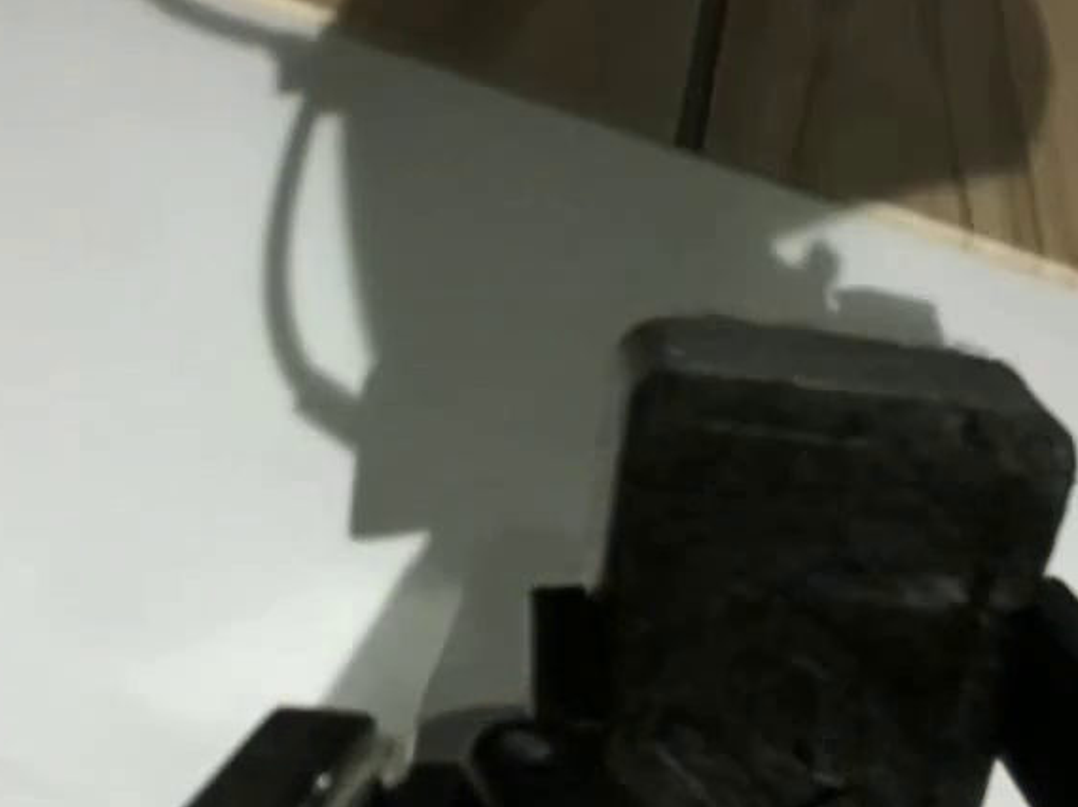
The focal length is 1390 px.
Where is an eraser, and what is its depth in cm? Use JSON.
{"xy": [842, 480], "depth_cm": 14.8}
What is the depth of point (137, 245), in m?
0.395
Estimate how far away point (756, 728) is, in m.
0.155
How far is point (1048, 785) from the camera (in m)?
0.152
